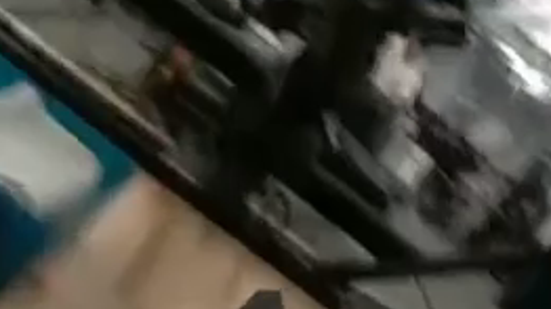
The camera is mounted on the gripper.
**If you stretched a string from the surface at (x=308, y=154) straight to the surface at (x=314, y=139), how long would it be in centimetres? A rough figure will do.**
The direct distance between the surface at (x=308, y=154) and the surface at (x=314, y=139) works out to 2 cm.

**The surface at (x=301, y=131) — depth in centimetres? A rough figure will do.**
From the viewpoint of this photo, the surface at (x=301, y=131) is 75 cm away.

**Between the surface at (x=327, y=158) and the surface at (x=160, y=307), which is nearer the lens?**
When the surface at (x=160, y=307) and the surface at (x=327, y=158) are compared by distance to the camera, the closer is the surface at (x=160, y=307).

**I'm wondering how far the surface at (x=301, y=131) is from the surface at (x=366, y=280). Report lengths in centimetres. A rough figure will do.**
The vector from the surface at (x=366, y=280) to the surface at (x=301, y=131) has a length of 18 cm.

**depth of the surface at (x=314, y=139)
Report lengths in centimetres. A rough figure will do.**
In this image, the depth of the surface at (x=314, y=139) is roughly 75 cm.

